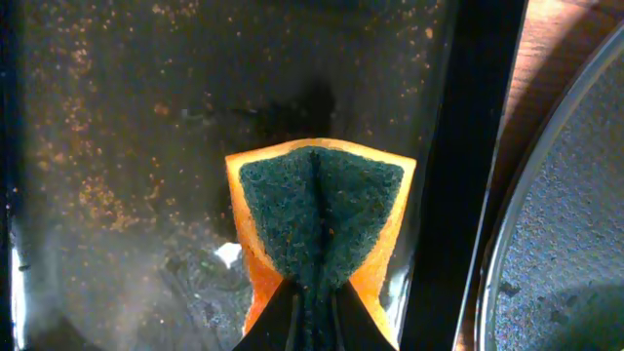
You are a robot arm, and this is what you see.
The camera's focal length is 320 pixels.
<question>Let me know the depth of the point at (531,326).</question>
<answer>~17 cm.</answer>
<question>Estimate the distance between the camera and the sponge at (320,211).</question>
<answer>~9 cm.</answer>
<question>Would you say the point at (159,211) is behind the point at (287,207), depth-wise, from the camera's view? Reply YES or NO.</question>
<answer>YES.</answer>
